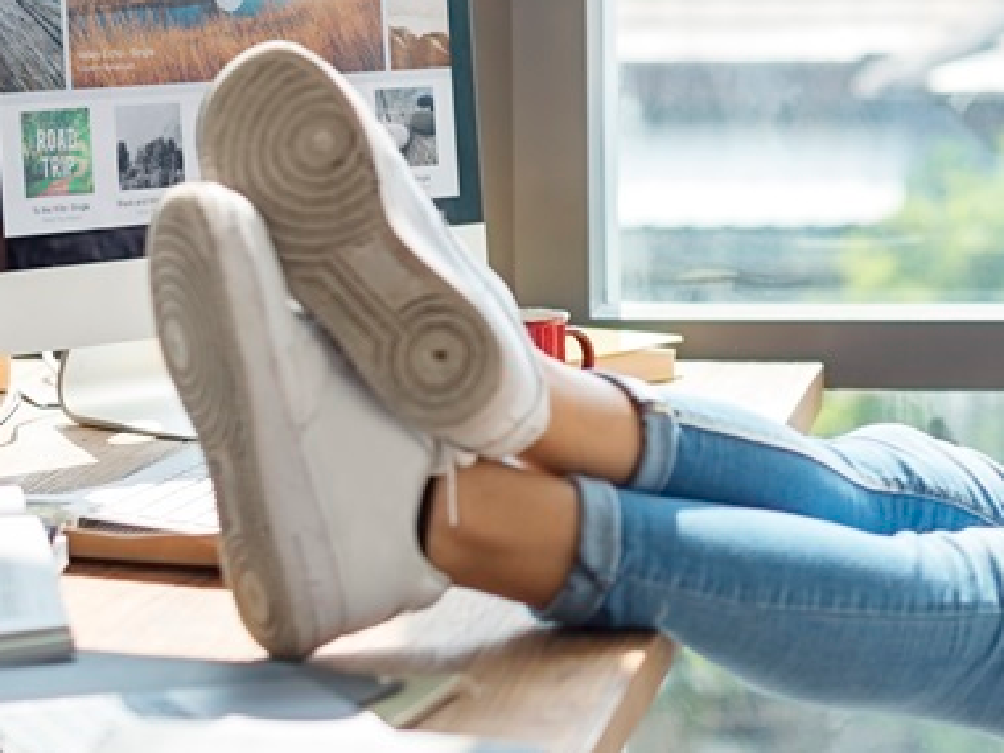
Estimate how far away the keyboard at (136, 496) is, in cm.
192.6
